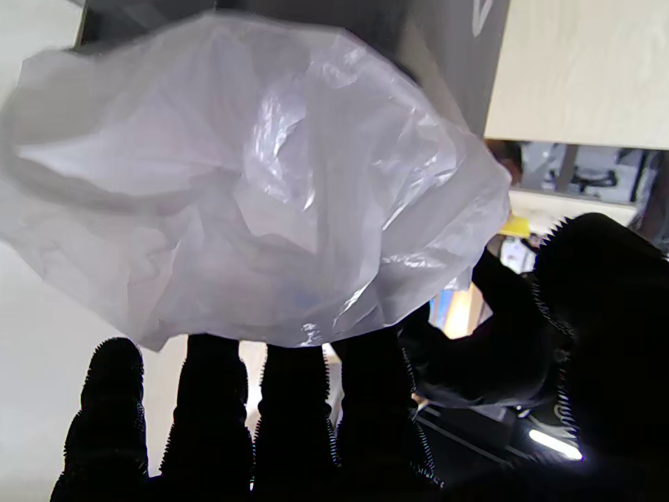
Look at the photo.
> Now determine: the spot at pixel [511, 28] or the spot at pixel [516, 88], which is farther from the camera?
the spot at pixel [516, 88]
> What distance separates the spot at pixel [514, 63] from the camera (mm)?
roughly 597 mm
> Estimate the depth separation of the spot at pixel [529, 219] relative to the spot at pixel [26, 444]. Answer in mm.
roughly 1771 mm
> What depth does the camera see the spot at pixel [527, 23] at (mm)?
roughly 498 mm
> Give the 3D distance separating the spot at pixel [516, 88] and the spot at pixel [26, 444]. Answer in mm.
roughly 844 mm
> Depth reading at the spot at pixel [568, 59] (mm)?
roughly 555 mm
